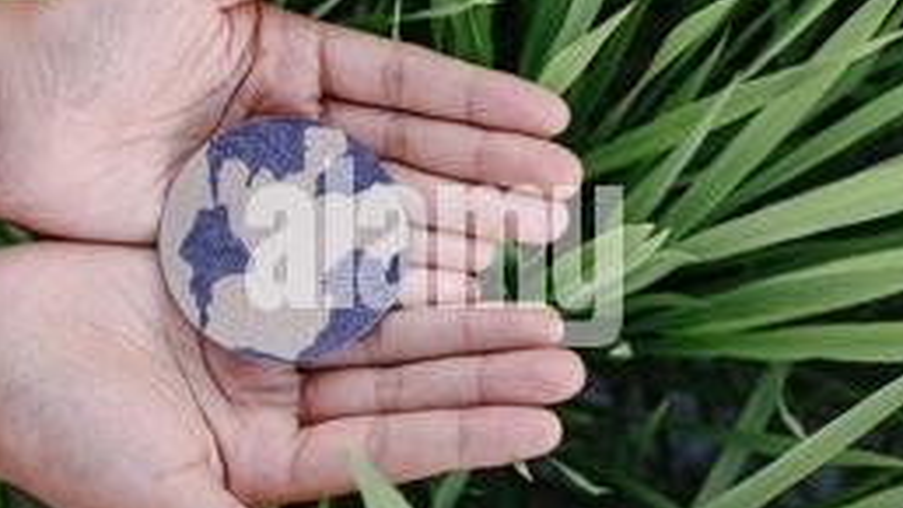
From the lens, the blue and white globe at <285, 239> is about 64.7 centimeters away.
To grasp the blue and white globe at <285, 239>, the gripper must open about 6.8 centimeters.
